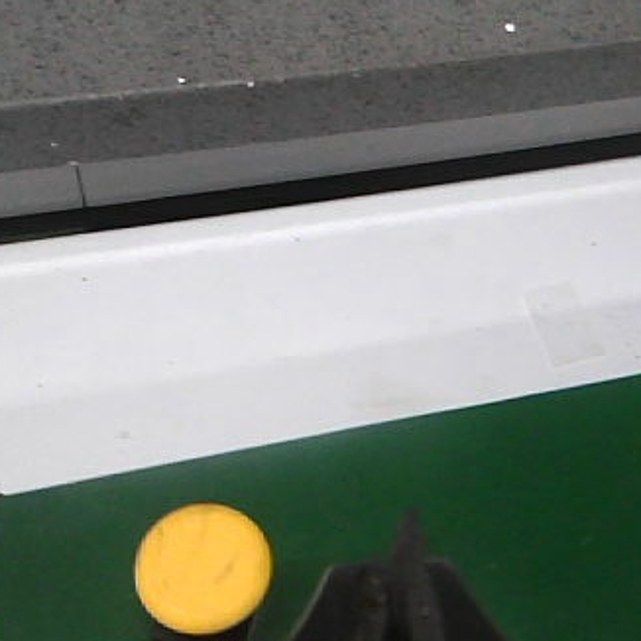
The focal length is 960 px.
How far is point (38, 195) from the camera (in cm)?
46.7
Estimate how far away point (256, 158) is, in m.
0.483
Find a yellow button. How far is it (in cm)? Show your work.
Location: (205, 559)
Opposite edges: (136, 569), (272, 569)
Size in pixels = 272 - 136 = 136 px
Real size ≈ 4.1 cm
Depth = focal length * real size / size in pixels = 960 * 4.1 / 136 = 28.9 cm
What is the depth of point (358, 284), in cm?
49.6
